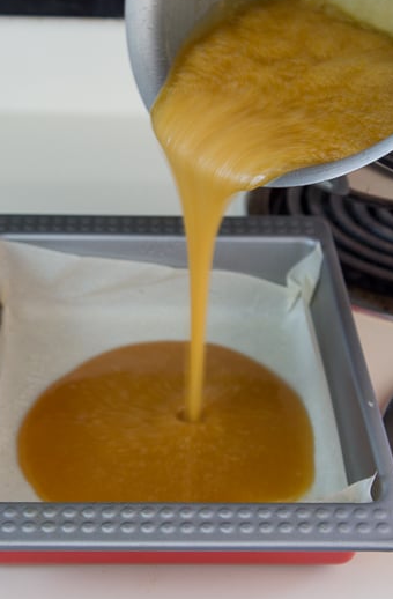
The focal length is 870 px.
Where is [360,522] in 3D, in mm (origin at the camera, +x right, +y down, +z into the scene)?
(88, 120, 482)

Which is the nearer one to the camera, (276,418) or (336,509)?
(336,509)

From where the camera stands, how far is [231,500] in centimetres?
57

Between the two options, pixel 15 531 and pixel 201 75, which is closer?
pixel 15 531

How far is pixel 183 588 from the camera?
1.65 ft

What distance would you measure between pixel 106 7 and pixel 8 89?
128 millimetres

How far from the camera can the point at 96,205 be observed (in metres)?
0.77

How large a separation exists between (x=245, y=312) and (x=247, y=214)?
9 centimetres

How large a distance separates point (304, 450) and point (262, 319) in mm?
146

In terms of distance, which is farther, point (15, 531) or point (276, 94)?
point (276, 94)

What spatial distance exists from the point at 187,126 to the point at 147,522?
25 cm

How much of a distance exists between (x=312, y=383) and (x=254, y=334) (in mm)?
79

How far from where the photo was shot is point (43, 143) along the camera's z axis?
32.5 inches

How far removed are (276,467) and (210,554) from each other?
122mm

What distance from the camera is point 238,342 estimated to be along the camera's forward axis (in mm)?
720

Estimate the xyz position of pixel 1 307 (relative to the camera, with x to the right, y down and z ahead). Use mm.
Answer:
(-158, 6, 703)

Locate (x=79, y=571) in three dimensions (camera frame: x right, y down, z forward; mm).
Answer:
(-68, 156, 508)

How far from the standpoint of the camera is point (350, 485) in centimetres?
57

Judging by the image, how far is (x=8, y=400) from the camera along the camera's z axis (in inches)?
25.4

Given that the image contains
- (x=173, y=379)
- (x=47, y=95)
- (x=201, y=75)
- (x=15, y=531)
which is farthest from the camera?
(x=47, y=95)

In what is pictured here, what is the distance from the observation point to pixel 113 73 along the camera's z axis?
2.80 feet

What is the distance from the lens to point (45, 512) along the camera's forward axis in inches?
18.7

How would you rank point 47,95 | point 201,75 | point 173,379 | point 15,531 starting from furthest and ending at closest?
point 47,95 > point 173,379 > point 201,75 > point 15,531
